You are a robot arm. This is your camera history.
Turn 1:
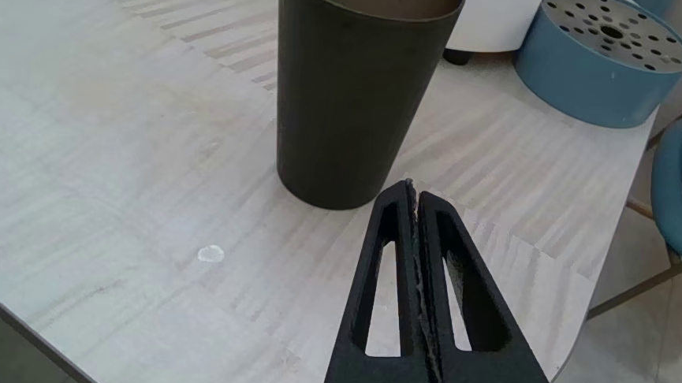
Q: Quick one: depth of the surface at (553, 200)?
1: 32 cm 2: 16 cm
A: 1
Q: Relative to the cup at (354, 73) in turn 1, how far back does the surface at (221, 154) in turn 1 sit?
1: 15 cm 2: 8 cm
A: 2
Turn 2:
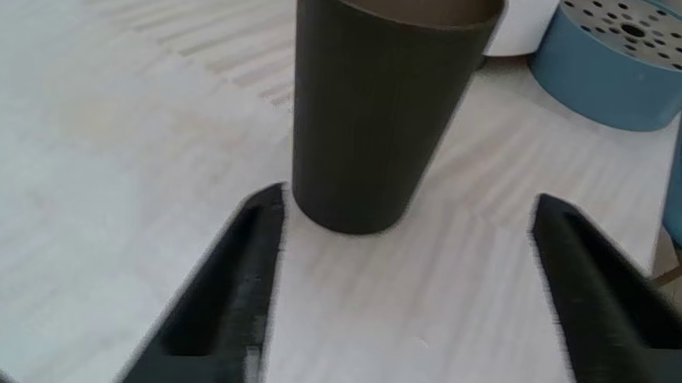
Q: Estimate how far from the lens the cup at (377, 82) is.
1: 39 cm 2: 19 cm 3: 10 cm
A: 2
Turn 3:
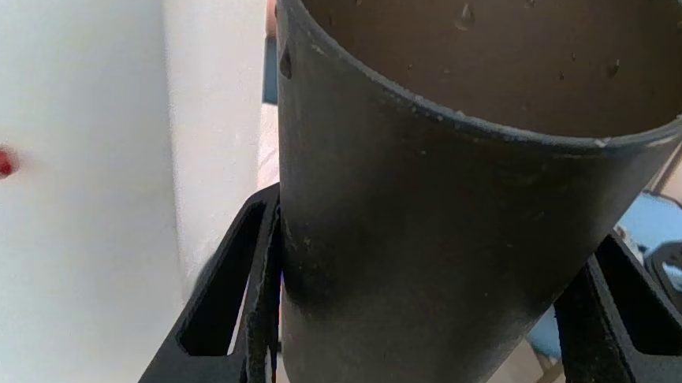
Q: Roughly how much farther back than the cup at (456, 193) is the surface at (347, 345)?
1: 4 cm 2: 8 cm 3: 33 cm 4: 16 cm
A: 1
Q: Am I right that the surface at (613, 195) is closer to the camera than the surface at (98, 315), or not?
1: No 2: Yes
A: 2
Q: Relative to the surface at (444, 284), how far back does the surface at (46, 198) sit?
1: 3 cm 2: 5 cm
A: 2
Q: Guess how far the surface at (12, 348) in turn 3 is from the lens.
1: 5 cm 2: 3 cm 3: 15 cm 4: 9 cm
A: 3
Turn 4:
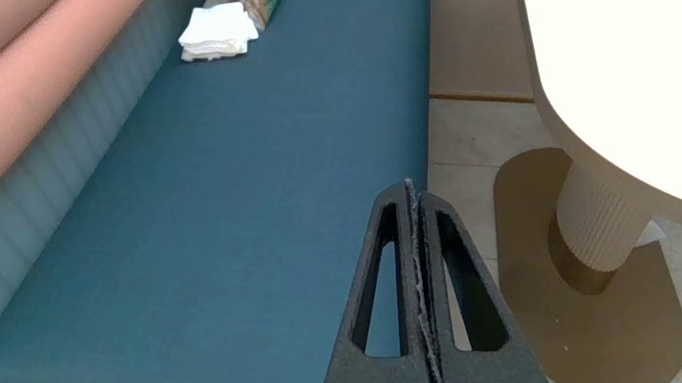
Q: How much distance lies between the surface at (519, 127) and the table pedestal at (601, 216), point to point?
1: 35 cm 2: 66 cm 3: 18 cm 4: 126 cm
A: 2
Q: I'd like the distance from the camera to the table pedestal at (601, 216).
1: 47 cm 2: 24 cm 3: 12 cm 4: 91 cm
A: 4
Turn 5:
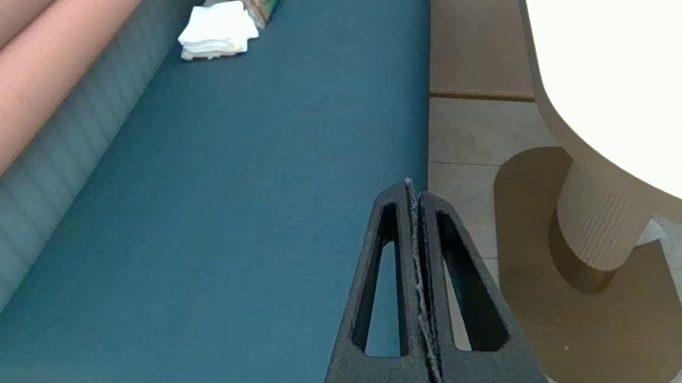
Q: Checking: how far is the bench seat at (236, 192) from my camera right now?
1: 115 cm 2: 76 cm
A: 2
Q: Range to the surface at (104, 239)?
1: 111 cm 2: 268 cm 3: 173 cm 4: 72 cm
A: 4
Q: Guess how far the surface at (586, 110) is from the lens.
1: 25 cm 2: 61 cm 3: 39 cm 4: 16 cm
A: 3
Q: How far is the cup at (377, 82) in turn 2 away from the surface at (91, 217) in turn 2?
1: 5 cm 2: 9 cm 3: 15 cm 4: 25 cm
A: 3
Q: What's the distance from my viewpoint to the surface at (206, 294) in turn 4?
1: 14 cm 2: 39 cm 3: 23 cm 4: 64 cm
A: 4
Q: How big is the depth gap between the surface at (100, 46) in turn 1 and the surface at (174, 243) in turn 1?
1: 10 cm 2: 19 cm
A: 1
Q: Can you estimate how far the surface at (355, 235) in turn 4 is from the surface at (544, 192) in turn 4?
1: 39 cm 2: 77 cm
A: 2
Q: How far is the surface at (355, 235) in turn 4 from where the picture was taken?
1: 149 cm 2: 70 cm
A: 2
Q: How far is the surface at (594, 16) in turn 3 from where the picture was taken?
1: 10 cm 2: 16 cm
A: 1
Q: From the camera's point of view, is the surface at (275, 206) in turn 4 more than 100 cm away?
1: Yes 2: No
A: 2
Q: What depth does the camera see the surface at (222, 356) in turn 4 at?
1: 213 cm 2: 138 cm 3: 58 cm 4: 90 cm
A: 3
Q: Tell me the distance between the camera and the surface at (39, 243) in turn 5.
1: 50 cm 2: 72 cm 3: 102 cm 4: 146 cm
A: 2
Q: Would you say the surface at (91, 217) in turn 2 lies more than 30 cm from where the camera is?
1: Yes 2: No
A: 2
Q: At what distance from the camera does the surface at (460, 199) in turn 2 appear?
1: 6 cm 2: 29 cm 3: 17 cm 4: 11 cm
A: 2
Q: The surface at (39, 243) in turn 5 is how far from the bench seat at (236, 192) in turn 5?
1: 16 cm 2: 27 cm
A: 2
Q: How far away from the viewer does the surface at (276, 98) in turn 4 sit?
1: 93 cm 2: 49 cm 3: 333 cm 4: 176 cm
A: 1
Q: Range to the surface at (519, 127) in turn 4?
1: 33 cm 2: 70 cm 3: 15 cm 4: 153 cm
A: 4
